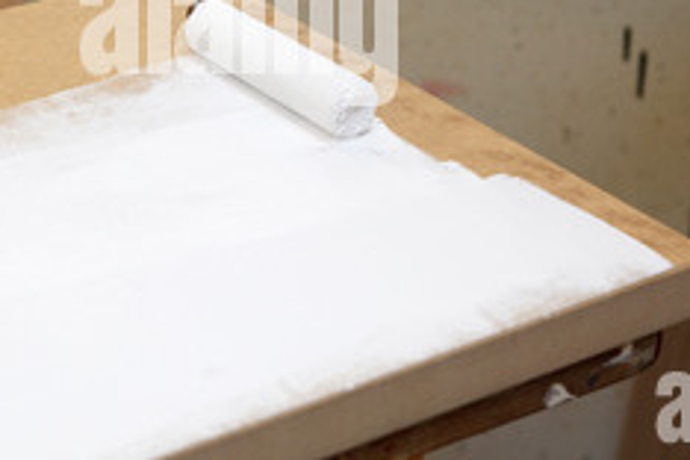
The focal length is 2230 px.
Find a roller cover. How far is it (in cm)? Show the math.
Pixel: (281, 69)
Edges: (190, 16), (373, 122)
Apparent span = sqrt((373 - 190)^2 + (122 - 16)^2) = 211 px
Real span: about 7.9 cm
Depth = focal length * real span / apparent span = 2230 * 7.9 / 211 = 83.5 cm
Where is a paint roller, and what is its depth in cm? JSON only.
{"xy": [331, 78], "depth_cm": 81.7}
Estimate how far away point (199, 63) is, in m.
0.867
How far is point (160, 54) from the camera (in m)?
0.874
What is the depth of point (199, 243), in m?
0.751
